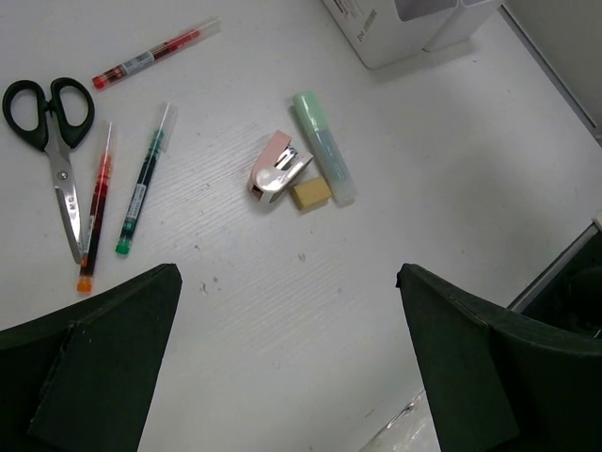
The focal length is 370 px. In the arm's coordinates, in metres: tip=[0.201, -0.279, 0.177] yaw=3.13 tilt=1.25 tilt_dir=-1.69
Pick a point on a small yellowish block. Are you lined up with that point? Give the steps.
Small yellowish block: pixel (312, 193)
Spot straight below the gripper: (237, 318)
Gap right in the image ≈ 0.062 m
Gap up in the image ≈ 0.113 m
Image right, in the arm's axes = (cos(yaw), sin(yaw)) = (cos(3.13), sin(3.13)) = (-1.000, 0.012)
Image up, in the arm's axes = (-sin(yaw), cos(yaw)) = (-0.012, -1.000)
Move = gap right × image right + gap up × image up = 0.062 × (-1.000, 0.012) + 0.113 × (-0.012, -1.000) = (-0.063, -0.112) m
Target = tip + move = (0.201, -0.279) + (-0.063, -0.112) = (0.138, -0.391) m
Length of the move = √((-0.063)² + (-0.112)²) = 0.129 m
Lined up (within 0.02 m)? 0.129 ≥ 0.02, so no
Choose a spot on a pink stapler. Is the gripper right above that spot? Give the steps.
Pink stapler: pixel (280, 162)
Spot straight below the gripper: (237, 318)
Gap right in the image ≈ 0.027 m
Gap up in the image ≈ 0.134 m
Image right, in the arm's axes = (cos(yaw), sin(yaw)) = (cos(3.13), sin(3.13)) = (-1.000, 0.012)
Image up, in the arm's axes = (-sin(yaw), cos(yaw)) = (-0.012, -1.000)
Move = gap right × image right + gap up × image up = 0.027 × (-1.000, 0.012) + 0.134 × (-0.012, -1.000) = (-0.029, -0.134) m
Target = tip + move = (0.201, -0.279) + (-0.029, -0.134) = (0.172, -0.413) m
Length of the move = √((-0.029)² + (-0.134)²) = 0.137 m
Lined up (within 0.02 m)? 0.137 ≥ 0.02, so no
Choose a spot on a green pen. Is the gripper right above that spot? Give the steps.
Green pen: pixel (164, 129)
Spot straight below the gripper: (237, 318)
Gap right in the image ≈ -0.075 m
Gap up in the image ≈ 0.161 m
Image right, in the arm's axes = (cos(yaw), sin(yaw)) = (cos(3.13), sin(3.13)) = (-1.000, 0.012)
Image up, in the arm's axes = (-sin(yaw), cos(yaw)) = (-0.012, -1.000)
Move = gap right × image right + gap up × image up = -0.075 × (-1.000, 0.012) + 0.161 × (-0.012, -1.000) = (0.073, -0.162) m
Target = tip + move = (0.201, -0.279) + (0.073, -0.162) = (0.274, -0.441) m
Length of the move = √(0.073² + (-0.162)²) = 0.178 m
Lined up (within 0.02 m)? 0.178 ≥ 0.02, so no
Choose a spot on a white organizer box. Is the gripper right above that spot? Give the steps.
White organizer box: pixel (388, 32)
Spot straight below the gripper: (237, 318)
Gap right in the image ≈ 0.130 m
Gap up in the image ≈ 0.282 m
Image right, in the arm's axes = (cos(yaw), sin(yaw)) = (cos(3.13), sin(3.13)) = (-1.000, 0.012)
Image up, in the arm's axes = (-sin(yaw), cos(yaw)) = (-0.012, -1.000)
Move = gap right × image right + gap up × image up = 0.130 × (-1.000, 0.012) + 0.282 × (-0.012, -1.000) = (-0.133, -0.280) m
Target = tip + move = (0.201, -0.279) + (-0.133, -0.280) = (0.068, -0.559) m
Length of the move = √((-0.133)² + (-0.280)²) = 0.310 m
Lined up (within 0.02 m)? 0.310 ≥ 0.02, so no
